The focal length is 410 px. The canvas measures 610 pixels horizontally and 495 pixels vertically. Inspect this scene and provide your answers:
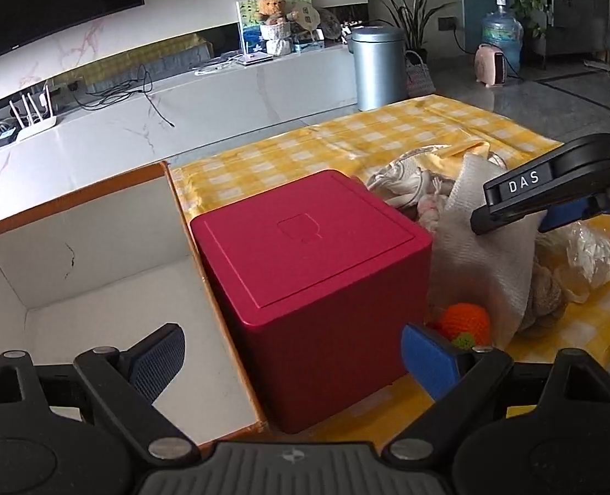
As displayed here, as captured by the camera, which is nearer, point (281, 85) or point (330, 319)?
point (330, 319)

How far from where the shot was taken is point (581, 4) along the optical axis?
7.030 ft

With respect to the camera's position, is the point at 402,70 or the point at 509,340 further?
the point at 402,70

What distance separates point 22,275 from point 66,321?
66 mm

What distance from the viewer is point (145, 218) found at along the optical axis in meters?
0.374

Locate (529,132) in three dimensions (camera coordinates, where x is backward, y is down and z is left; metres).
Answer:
(-0.577, -0.181, -0.364)

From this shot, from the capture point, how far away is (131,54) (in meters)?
1.577

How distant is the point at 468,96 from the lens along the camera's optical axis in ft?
6.198

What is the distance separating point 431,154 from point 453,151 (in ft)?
0.084

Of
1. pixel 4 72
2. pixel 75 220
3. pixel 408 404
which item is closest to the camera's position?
pixel 408 404

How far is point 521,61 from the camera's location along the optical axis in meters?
2.386

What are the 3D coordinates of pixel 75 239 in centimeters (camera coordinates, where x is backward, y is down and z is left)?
(-35.0, -0.6, 21.8)

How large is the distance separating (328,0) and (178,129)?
101.5 cm

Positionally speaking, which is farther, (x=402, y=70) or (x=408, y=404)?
(x=402, y=70)

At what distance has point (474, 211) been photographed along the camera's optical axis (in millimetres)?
263

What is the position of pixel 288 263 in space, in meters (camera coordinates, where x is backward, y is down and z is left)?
(-0.220, 0.008, 0.009)

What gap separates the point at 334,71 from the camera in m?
1.793

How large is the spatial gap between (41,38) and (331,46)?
1.297 m

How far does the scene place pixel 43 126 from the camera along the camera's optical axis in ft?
4.559

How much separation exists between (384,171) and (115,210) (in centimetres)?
27.8

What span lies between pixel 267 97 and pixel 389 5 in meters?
0.954

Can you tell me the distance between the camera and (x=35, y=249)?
0.336 m

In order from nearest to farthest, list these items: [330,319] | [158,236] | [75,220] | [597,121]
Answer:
[330,319] → [75,220] → [158,236] → [597,121]
